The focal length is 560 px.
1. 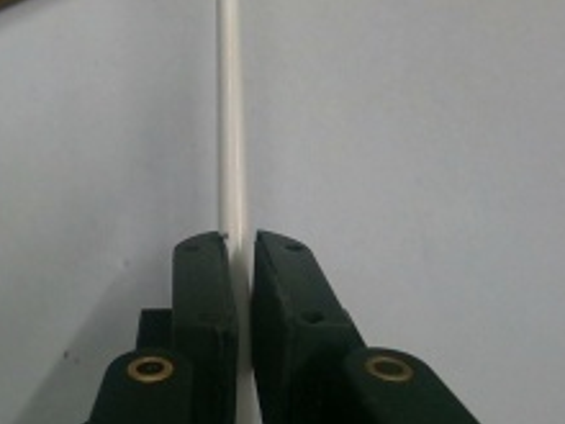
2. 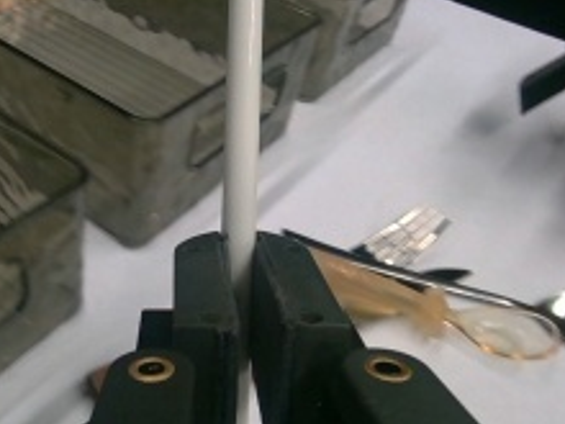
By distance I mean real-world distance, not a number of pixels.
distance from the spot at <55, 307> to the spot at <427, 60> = 384 mm
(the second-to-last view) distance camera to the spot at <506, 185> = 163 mm
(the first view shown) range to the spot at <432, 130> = 167 mm
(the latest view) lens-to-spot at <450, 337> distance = 279 mm
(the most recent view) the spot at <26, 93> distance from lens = 245 mm
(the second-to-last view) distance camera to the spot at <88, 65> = 148 mm
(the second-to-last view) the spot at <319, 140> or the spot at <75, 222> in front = the spot at <75, 222>
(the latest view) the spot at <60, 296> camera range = 213 mm
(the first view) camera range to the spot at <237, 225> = 117 mm
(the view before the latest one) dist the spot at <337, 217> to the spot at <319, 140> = 23 mm
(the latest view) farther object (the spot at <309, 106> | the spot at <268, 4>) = the spot at <309, 106>
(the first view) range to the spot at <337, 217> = 145 mm
